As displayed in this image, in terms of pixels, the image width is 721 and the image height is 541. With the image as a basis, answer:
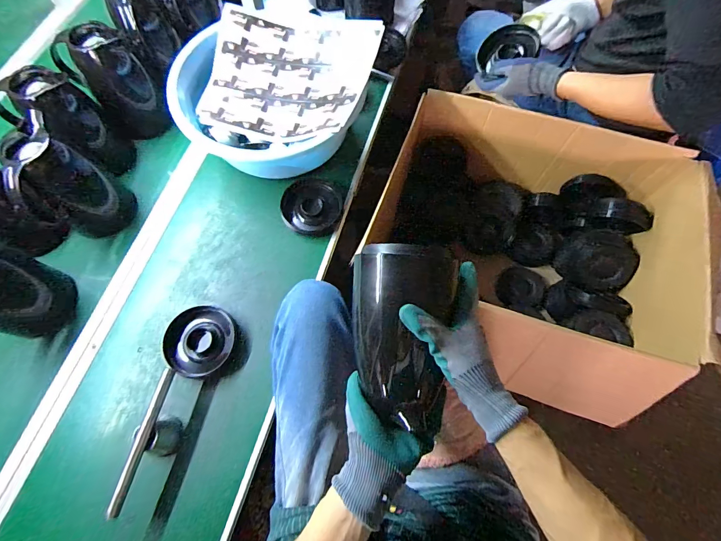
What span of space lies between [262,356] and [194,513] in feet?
0.81

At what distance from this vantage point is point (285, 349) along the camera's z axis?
1.707ft

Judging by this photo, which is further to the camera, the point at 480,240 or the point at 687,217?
the point at 480,240

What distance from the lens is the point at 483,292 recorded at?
3.234ft

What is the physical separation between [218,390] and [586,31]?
1113mm

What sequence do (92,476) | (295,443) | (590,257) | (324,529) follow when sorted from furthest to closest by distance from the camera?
1. (590,257)
2. (92,476)
3. (295,443)
4. (324,529)

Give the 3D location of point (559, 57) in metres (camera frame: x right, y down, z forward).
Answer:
(0.466, -0.499, 0.859)

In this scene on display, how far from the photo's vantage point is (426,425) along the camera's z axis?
1.359ft

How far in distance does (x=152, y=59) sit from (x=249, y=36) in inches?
8.20

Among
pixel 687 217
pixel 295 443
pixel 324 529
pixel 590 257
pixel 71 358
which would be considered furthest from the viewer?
pixel 590 257

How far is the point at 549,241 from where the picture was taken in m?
0.99

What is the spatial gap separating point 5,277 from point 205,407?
0.40 metres

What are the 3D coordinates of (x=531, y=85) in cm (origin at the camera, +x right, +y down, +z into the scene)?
(34.1, -36.9, 73.0)

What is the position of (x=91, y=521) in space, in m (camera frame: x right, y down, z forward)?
(-0.407, 0.379, 0.552)

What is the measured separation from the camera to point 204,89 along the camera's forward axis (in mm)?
741

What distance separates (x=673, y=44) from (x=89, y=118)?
1026 millimetres

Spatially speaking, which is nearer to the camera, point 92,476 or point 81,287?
point 92,476

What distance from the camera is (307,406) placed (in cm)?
49.9

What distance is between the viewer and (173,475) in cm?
57.3

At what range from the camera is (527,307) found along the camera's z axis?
97.4 cm

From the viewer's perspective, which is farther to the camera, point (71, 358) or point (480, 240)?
point (480, 240)

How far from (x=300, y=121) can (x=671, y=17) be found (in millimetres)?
630

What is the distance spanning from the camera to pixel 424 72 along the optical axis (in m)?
1.47
